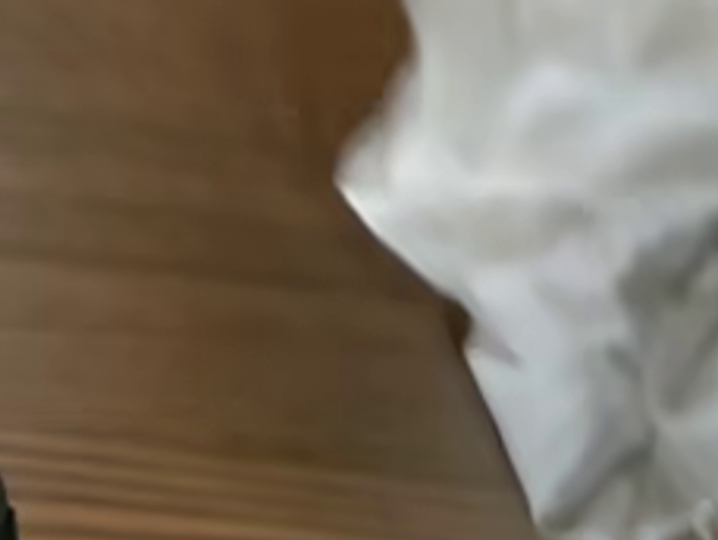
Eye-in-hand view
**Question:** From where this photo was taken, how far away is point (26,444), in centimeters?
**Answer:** 19.5 cm

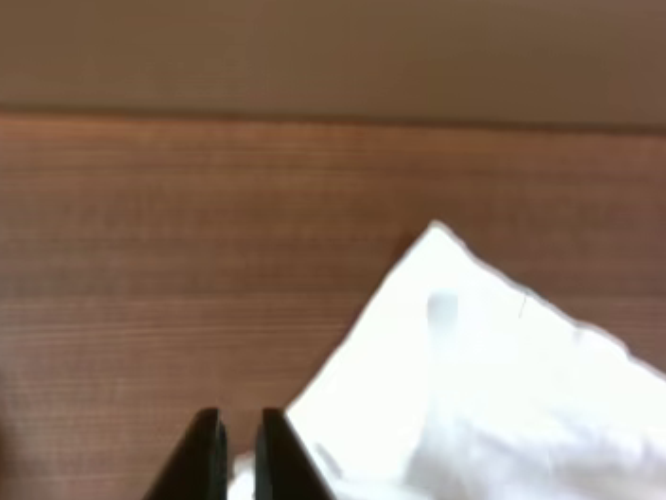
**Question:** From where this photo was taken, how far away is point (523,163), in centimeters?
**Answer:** 34.2 cm

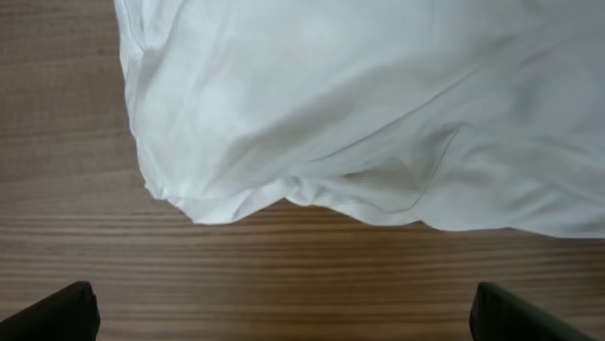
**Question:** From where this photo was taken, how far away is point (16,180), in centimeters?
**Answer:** 21.9 cm

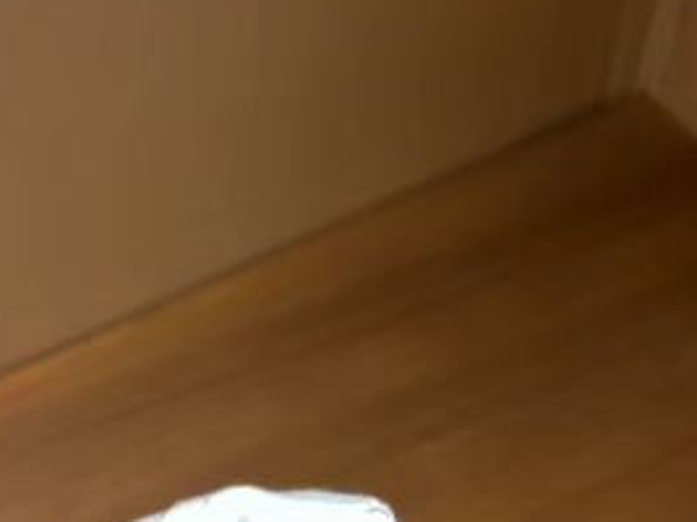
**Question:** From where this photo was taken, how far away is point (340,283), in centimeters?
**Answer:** 77.3 cm

